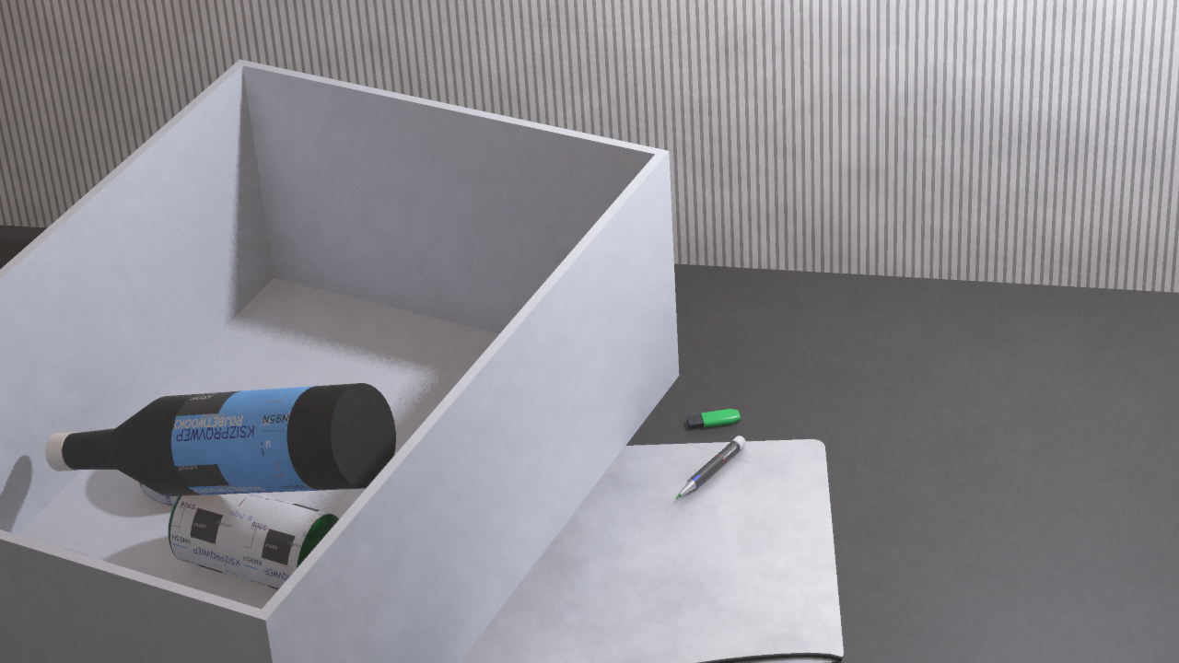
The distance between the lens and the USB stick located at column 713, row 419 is 2.2 m.
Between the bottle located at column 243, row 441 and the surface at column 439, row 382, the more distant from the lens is the surface at column 439, row 382.
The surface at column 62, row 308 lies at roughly 2.2 m from the camera.
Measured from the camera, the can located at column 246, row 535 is 2.1 m away.
